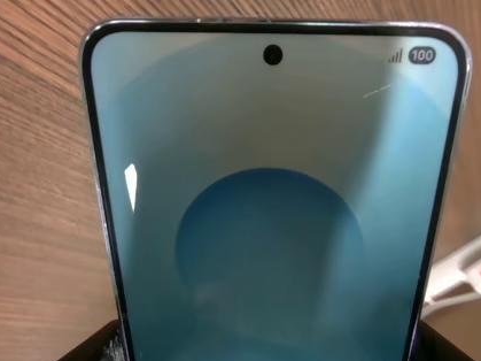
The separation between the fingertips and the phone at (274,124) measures 5.5 cm.
